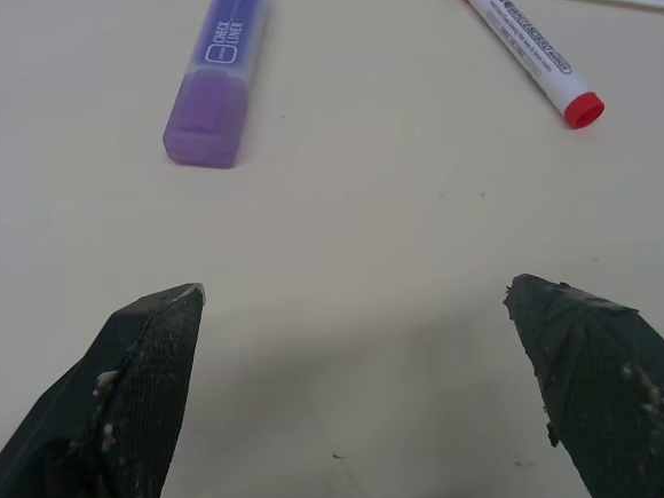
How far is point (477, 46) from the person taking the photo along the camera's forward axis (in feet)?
0.755

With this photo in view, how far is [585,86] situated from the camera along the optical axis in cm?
19.3

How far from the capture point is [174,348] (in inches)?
3.25

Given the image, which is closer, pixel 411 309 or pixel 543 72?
pixel 411 309

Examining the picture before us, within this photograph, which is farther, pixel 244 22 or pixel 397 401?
pixel 244 22

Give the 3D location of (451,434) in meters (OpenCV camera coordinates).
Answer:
(0.034, 0.053, 0.129)

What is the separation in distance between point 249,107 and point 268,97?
0.40 inches

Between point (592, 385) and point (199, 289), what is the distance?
0.078 m

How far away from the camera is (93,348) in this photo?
67 millimetres

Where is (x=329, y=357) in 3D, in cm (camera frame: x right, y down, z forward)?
(-0.1, 3.3, 13.8)

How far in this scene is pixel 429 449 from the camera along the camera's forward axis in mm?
127

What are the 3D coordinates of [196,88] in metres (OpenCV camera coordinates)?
(-0.051, -0.061, 0.170)

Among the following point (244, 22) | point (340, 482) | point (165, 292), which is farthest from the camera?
point (244, 22)

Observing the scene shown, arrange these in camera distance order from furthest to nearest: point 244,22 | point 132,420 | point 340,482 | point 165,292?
point 244,22, point 340,482, point 165,292, point 132,420

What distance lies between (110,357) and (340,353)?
0.084 meters

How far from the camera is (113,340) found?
0.068 metres

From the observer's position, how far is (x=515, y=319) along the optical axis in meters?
0.103

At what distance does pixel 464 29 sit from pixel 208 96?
145 millimetres

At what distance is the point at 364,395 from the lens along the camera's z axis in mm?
134

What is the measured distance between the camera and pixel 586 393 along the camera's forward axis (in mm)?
74

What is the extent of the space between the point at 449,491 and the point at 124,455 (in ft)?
0.305

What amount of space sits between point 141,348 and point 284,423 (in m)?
0.069
